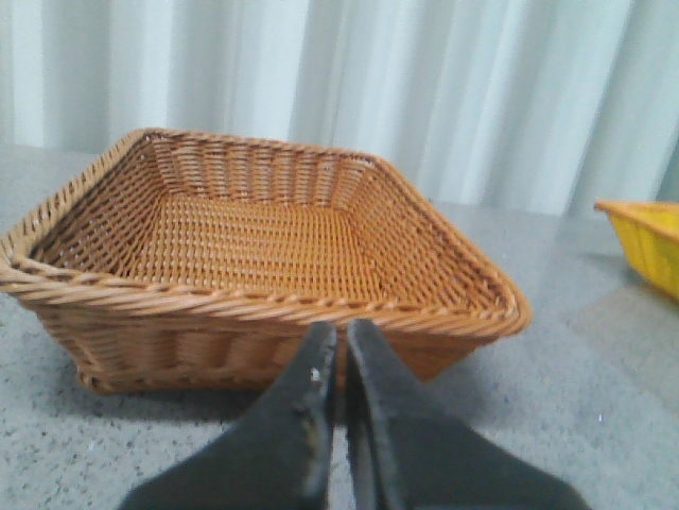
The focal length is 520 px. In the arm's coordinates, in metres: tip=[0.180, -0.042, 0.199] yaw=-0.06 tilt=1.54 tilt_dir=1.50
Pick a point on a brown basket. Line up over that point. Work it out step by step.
Brown basket: at (256, 308)
Where the gripper would land: below the picture
Offset right in the picture ≈ -0.024 m
Offset up in the picture ≈ 0.083 m
Picture right, in the arm's axes = (cos(yaw), sin(yaw)) = (cos(-0.06), sin(-0.06)) = (0.998, -0.060)
Picture up, in the arm's axes = (-sin(yaw), cos(yaw)) = (0.060, 0.998)
Move = offset right × picture right + offset up × picture up = -0.024 × (0.998, -0.060) + 0.083 × (0.060, 0.998) = (-0.019, 0.084) m
Target = tip + move = (0.180, -0.042) + (-0.019, 0.084) = (0.161, 0.042) m
Length of the move = √((-0.019)² + 0.084²) = 0.086 m
Lined up before moving (within 0.02 m)? 0.086 ≥ 0.02, so no
